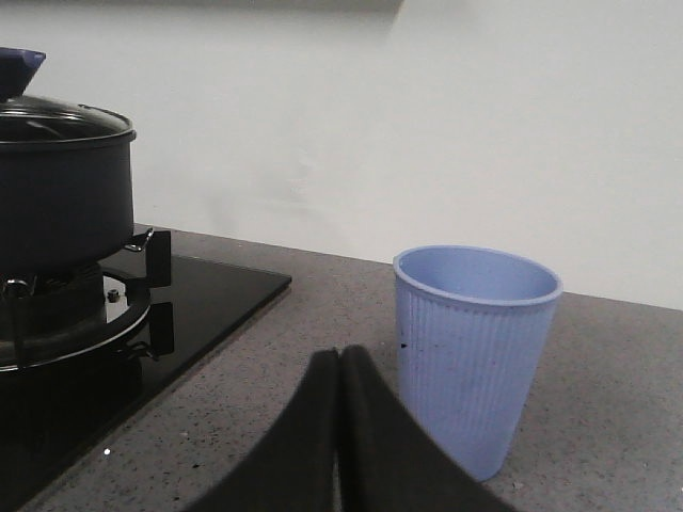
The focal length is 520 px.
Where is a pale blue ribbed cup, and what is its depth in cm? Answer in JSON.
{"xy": [475, 306], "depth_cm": 23.4}
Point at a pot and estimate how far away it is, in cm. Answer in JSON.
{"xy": [65, 152], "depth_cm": 33.2}
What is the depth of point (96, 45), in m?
0.630
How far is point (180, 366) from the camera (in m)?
0.357
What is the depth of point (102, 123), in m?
0.403
